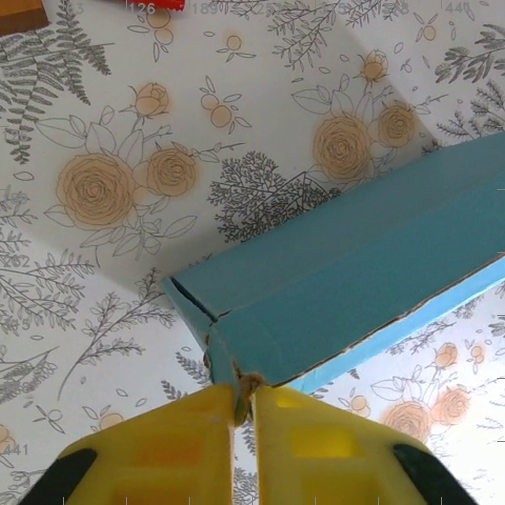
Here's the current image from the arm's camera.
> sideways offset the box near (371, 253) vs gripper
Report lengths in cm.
3.9 to the right
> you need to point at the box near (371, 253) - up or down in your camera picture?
up
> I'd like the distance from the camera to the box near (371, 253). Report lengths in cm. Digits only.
12.5
